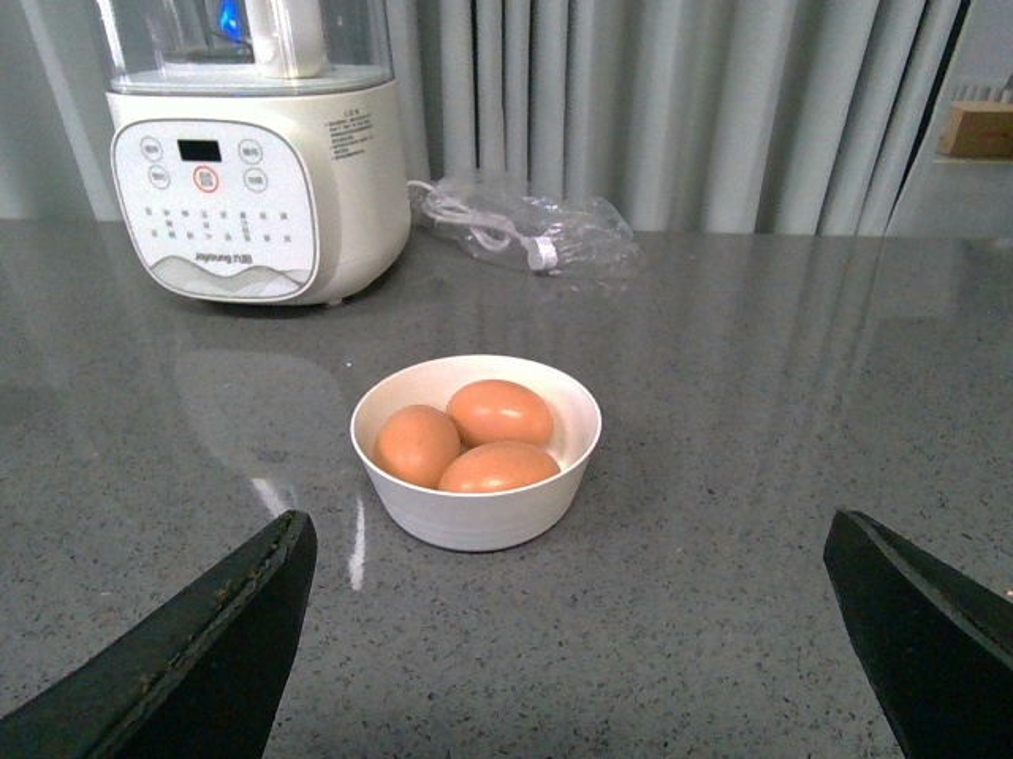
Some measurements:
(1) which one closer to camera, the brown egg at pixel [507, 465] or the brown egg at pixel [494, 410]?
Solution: the brown egg at pixel [507, 465]
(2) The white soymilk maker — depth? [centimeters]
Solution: 43.0 centimeters
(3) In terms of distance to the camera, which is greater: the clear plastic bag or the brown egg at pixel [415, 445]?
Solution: the clear plastic bag
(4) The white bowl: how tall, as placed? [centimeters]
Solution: 4.6 centimeters
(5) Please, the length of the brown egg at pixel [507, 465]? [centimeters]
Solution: 5.0 centimeters
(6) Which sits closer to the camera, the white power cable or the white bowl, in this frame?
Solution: the white bowl
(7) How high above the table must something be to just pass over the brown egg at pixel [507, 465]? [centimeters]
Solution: 4.4 centimeters
